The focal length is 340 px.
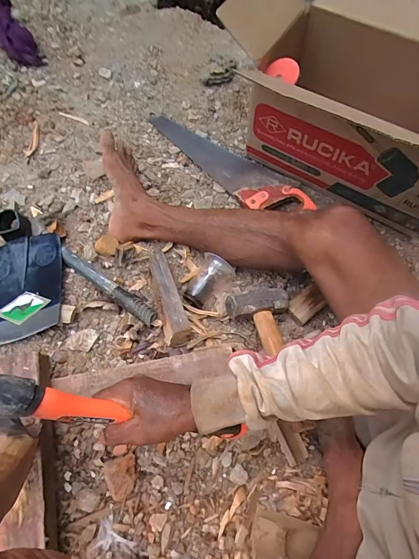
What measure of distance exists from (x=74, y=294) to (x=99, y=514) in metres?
0.36

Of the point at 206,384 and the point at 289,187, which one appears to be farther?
the point at 289,187

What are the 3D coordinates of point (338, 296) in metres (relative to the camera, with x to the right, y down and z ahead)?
(0.197, 0.026, 0.515)

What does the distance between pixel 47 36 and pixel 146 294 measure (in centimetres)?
77.5

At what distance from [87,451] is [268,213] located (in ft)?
1.57

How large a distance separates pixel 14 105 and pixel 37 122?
77mm

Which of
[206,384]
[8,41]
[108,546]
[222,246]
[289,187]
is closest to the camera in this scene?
[206,384]

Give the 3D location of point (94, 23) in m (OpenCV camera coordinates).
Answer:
(-0.310, -0.692, 0.912)

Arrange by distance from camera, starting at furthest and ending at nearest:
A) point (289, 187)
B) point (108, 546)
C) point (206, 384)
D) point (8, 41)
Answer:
1. point (8, 41)
2. point (289, 187)
3. point (108, 546)
4. point (206, 384)

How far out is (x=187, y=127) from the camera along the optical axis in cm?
82.5

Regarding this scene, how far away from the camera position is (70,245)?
712mm

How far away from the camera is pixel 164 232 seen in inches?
26.15

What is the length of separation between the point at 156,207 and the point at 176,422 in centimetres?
42.0

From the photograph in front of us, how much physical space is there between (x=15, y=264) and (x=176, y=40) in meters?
0.70

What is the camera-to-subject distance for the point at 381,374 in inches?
13.77

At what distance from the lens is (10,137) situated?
796 mm

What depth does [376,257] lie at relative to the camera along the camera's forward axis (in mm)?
508

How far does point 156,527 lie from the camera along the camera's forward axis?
0.47 metres

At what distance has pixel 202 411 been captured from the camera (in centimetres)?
36.0

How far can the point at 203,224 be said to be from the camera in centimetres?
62.8

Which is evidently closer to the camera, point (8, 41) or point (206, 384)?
point (206, 384)

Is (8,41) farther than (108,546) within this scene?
Yes

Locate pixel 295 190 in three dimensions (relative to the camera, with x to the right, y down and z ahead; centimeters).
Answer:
(18.0, -18.7, 70.9)
